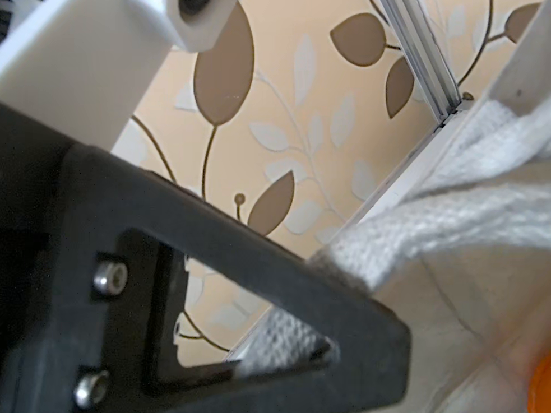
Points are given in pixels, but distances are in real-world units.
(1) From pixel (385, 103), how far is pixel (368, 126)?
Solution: Approx. 4 centimeters.
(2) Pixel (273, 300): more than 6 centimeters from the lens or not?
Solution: Yep.
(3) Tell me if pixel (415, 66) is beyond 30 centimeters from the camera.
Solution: Yep.
